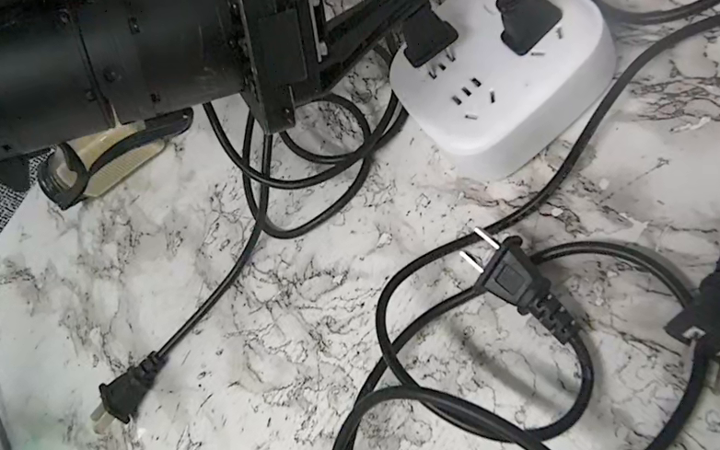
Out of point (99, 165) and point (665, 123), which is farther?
point (99, 165)

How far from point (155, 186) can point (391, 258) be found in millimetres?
246

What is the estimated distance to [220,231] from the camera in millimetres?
427

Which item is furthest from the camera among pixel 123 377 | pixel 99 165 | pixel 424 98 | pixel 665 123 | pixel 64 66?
pixel 99 165

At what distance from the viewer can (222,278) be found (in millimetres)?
405

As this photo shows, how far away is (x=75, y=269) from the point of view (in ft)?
1.679

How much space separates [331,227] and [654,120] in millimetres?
182

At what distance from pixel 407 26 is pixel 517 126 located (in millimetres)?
71

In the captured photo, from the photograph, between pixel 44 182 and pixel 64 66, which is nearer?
pixel 64 66

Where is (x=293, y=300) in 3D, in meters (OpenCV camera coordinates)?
(-0.039, 0.040, 0.364)

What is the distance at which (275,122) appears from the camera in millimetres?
246

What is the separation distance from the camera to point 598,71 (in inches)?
11.34

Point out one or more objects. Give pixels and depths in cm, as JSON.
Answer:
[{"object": "black plug", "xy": [430, 39], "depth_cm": 30.2}]

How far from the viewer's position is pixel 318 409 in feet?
1.061

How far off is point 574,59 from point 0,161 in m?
0.247

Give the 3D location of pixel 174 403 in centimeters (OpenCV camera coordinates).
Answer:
(-11.3, 10.0, 38.4)

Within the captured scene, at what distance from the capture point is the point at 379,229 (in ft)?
1.148

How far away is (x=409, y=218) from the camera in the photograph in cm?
34.0
